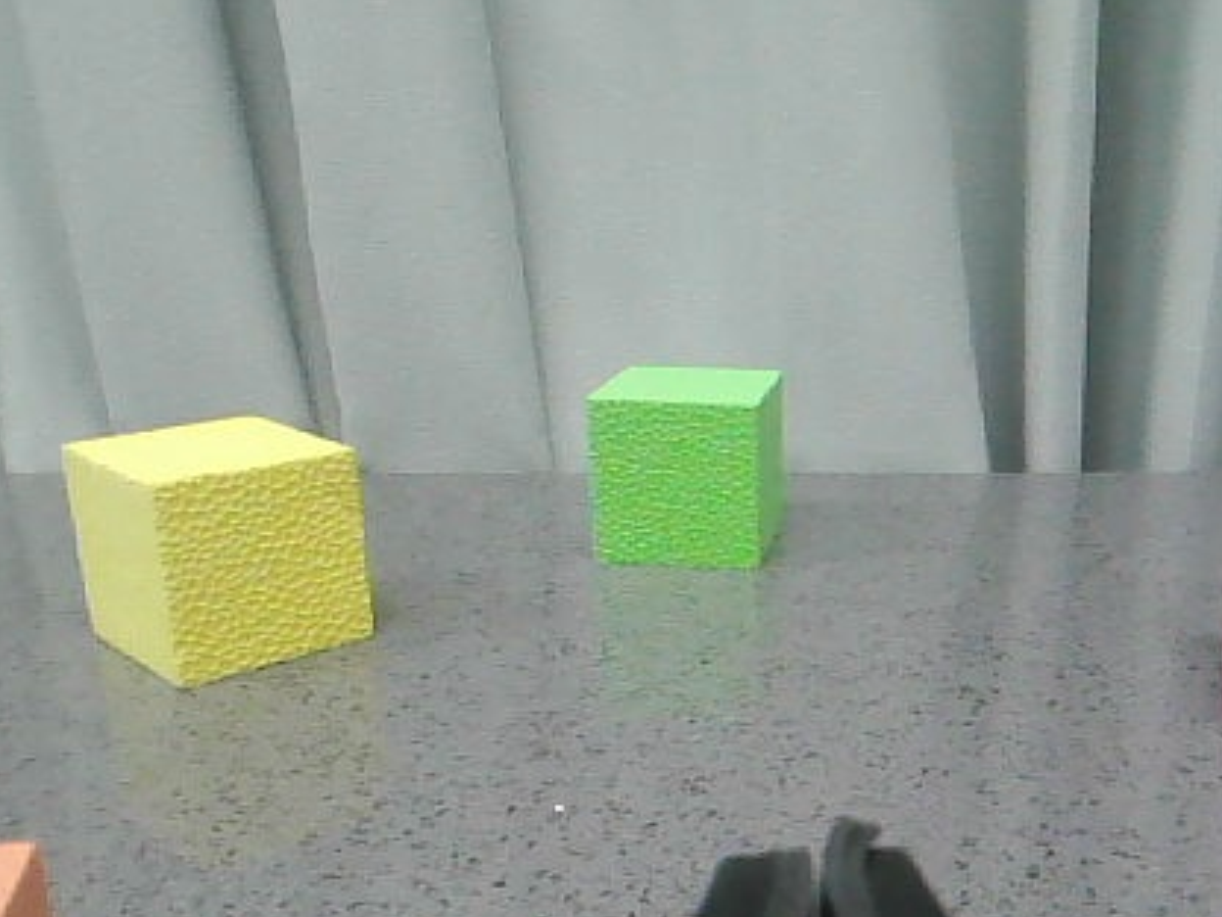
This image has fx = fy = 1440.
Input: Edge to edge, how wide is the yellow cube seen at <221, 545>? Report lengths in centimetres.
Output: about 8.5cm
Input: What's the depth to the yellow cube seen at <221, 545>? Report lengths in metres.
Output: about 0.404m
